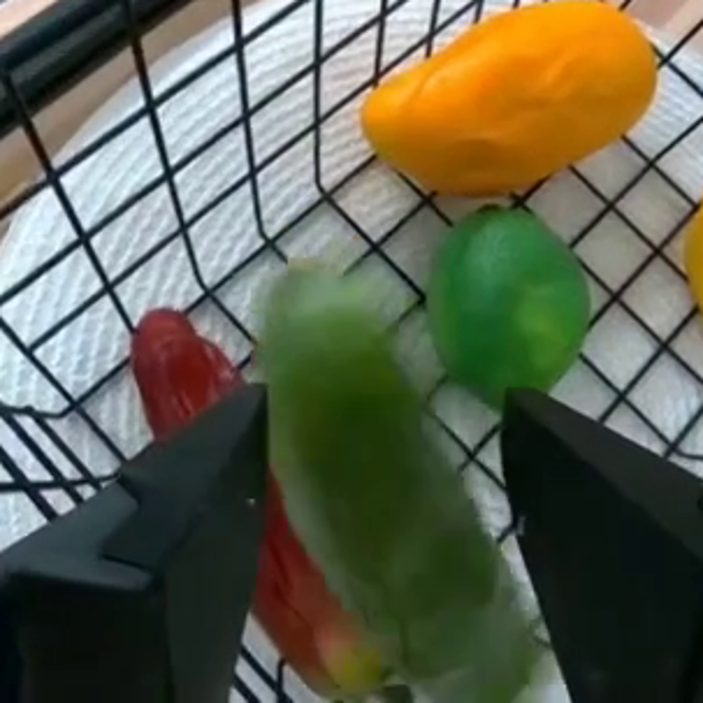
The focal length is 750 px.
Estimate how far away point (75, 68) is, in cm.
27.4
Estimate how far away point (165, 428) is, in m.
0.23
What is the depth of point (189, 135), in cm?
27.6
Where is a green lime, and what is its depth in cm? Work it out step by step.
Location: (506, 284)
Edge pixels: (429, 333), (582, 271)
Size in pixels = sqrt((582 - 429)^2 + (333 - 271)^2) = 165 px
Real size ≈ 5.3 cm
Distance from the camera = focal length * real size / size in pixels = 750 * 5.3 / 165 = 24.1 cm
